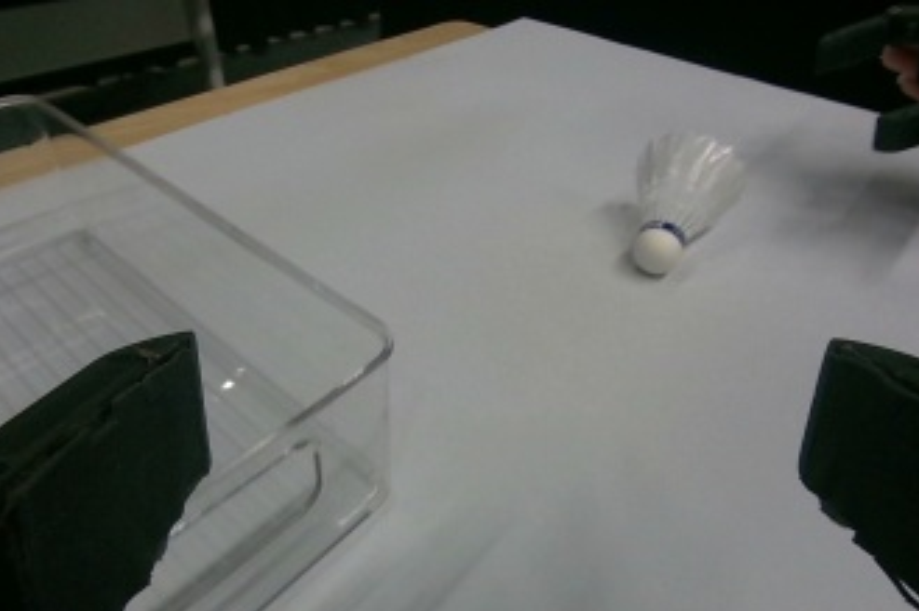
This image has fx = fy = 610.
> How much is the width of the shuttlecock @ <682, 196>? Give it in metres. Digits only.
0.051
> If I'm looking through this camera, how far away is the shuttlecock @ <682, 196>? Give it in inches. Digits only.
13.2
